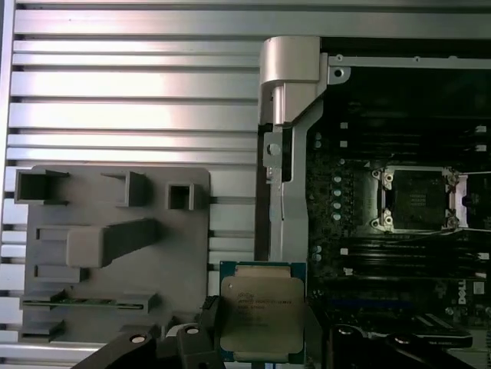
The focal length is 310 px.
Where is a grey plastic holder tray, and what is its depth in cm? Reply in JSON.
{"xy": [116, 253], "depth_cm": 25.2}
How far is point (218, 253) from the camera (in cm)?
36.0
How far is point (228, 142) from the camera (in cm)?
36.6
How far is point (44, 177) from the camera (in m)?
0.357
